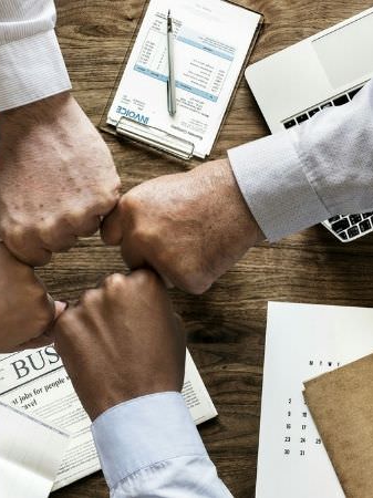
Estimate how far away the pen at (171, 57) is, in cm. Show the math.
Edge pixels: (170, 10), (171, 116)
Physical span across the view ~ 15.4 cm
Span in the image = sqrt((171 - 170)**2 + (116 - 10)**2) = 106 px
Focal length ~ 860 px
Distance = focal length * physical span / span in the image = 860 * 15.4 / 106 = 124.9 cm
